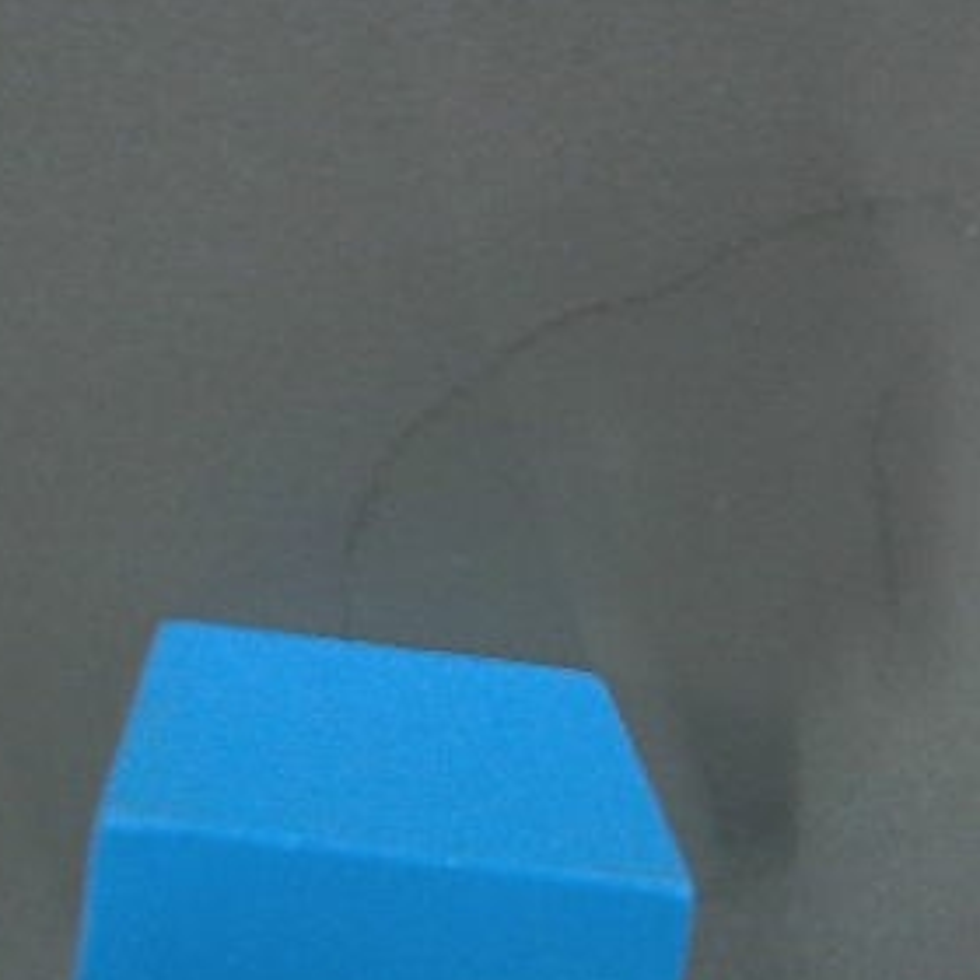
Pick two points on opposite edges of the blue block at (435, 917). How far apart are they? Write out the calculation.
Physical span ≈ 4.8 cm
Edge pixels: (93, 875), (683, 948)
Apparent span = √((683 − 93)² + (948 − 875)²) = 594 px
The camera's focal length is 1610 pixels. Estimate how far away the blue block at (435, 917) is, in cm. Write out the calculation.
Depth = focal length × physical span ÷ apparent span = 1610 × 4.8 ÷ 594 = 13.0 cm
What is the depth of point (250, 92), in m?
0.174
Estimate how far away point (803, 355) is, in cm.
17.9
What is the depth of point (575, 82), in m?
0.174
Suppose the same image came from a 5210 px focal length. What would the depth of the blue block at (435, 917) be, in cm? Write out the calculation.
Depth = focal length × physical span ÷ apparent span = 5210 × 4.8 ÷ 594 = 42.1 cm
